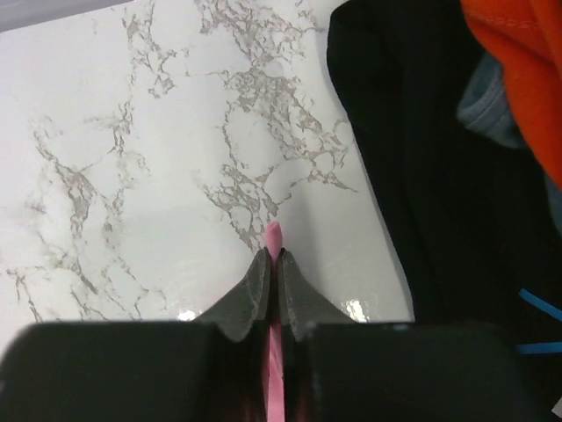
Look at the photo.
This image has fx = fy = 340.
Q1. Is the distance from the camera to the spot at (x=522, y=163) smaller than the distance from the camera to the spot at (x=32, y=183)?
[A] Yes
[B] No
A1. A

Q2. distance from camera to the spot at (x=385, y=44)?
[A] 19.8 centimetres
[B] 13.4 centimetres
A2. B

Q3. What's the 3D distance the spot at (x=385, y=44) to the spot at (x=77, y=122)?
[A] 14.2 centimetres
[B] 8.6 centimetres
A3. A

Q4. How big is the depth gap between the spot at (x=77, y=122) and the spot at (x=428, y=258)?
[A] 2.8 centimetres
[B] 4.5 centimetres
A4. A

